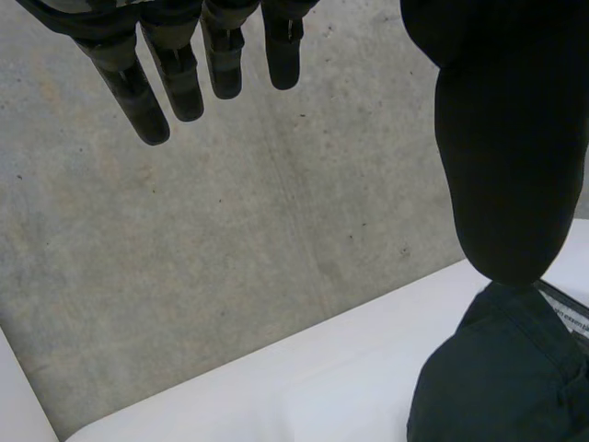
depth at the spot at pixel (416, 325) (m)	0.665
the spot at pixel (236, 283) depth from viewpoint (m)	0.730
relative depth the spot at pixel (370, 133) wrt the spot at pixel (377, 382) (m)	0.217
the spot at pixel (383, 111) range from camera (m)	0.769
